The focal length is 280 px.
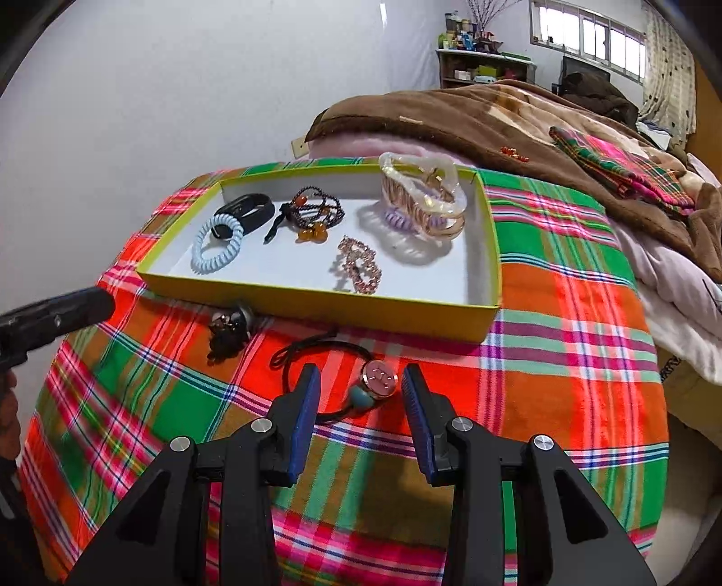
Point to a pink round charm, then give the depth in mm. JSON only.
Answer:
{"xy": [379, 379], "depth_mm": 131}

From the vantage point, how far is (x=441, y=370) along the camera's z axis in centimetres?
13.9

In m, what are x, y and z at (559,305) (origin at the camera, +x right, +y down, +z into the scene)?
(0.133, 0.002, 0.149)

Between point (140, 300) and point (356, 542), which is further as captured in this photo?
point (140, 300)

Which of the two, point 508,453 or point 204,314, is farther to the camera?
point 204,314

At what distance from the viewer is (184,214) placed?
0.776 feet

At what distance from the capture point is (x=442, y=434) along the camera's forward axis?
75mm

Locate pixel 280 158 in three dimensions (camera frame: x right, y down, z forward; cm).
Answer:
(-33.5, -61.6, 103.6)

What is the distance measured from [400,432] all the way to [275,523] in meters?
0.08

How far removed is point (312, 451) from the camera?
0.397ft

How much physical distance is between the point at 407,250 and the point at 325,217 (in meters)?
0.09

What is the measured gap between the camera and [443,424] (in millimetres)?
79

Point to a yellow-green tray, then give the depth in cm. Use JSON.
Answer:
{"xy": [316, 307], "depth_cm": 15.1}

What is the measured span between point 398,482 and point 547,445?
72 millimetres

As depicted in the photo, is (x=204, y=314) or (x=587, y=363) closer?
(x=587, y=363)

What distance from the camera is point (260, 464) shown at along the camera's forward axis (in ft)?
0.21

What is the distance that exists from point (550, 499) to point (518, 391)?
86 millimetres

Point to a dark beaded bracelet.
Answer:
(312, 212)

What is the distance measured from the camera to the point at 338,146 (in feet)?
1.42

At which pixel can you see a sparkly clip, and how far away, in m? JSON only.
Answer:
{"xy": [359, 266], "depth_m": 0.191}

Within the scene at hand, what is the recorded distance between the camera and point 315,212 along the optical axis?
0.801 ft

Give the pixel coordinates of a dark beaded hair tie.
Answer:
(230, 327)

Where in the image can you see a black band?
(246, 208)
